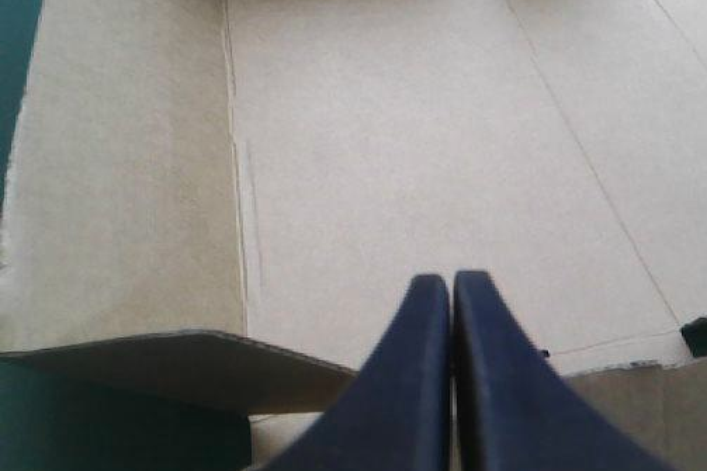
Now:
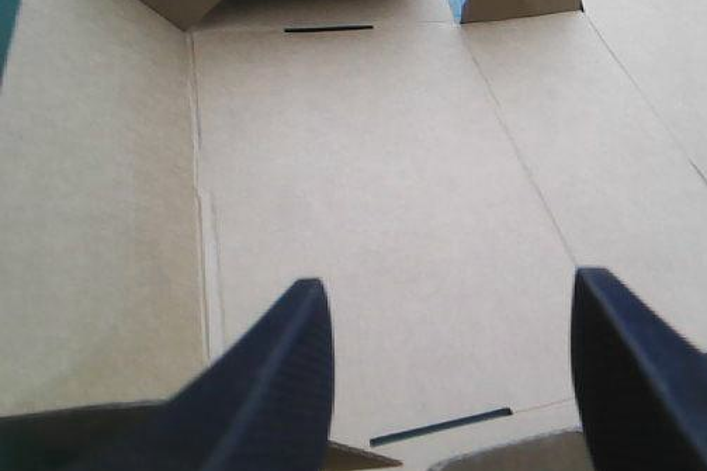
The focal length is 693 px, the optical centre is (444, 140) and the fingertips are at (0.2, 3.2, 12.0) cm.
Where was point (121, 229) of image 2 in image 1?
[158, 173]
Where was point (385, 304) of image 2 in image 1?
[421, 249]
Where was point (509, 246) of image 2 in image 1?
[546, 193]
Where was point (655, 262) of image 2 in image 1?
[698, 207]
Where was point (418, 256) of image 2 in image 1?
[454, 202]
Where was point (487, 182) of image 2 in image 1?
[523, 129]
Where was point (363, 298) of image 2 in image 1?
[399, 243]
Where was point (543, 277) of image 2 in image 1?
[581, 223]
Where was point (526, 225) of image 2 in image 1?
[563, 172]
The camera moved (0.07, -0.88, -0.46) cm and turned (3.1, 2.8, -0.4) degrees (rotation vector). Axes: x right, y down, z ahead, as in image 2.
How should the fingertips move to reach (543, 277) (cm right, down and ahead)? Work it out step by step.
Match in image 1: (581, 223)
Lens distortion: small
Corrected for the turn = (581, 223) rotated by (-3.1, -2.8, 0.4) degrees = (546, 261)
Shift in y = 261 - 277 = -16 px
Pixels from centre = 261 - 140 = 121 px
Depth = (focal length * move down - pixels from centre * move ahead) / shift = (693 * (-0.88) - 121 * (-0.46)) / (-16) = (-609.84 - (-55.66)) / (-16) = -554.18 / (-16) = 34.6 cm
Right of the camera = (x - centre x) * depth / focal length = (543 - 444) * 34.6 / 693 = 4.9 cm
Down from the camera = (y - centre y) * depth / focal length = (277 - 140) * 34.6 / 693 = 6.8 cm
From the fingertips = (right, down, depth) - fingertips = (4.9, 6.8, 34.6) - (0.2, 3.2, 12.0) = (4.7, 3.6, 22.6) cm
If I closed now, would that point be between the fingertips? no
